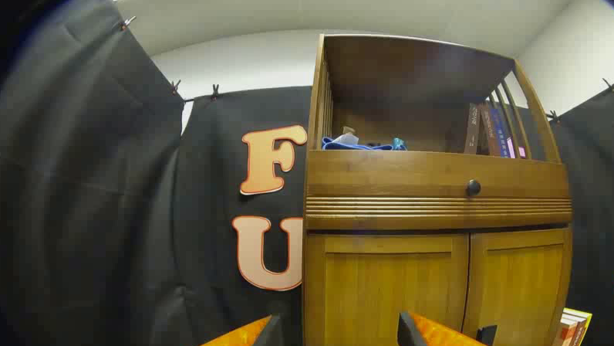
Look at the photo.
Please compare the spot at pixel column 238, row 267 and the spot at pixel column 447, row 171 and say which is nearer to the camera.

The spot at pixel column 447, row 171 is in front.

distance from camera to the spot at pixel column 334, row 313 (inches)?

Maybe 13.6 in.

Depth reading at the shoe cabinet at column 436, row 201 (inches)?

It's about 14.6 in away.

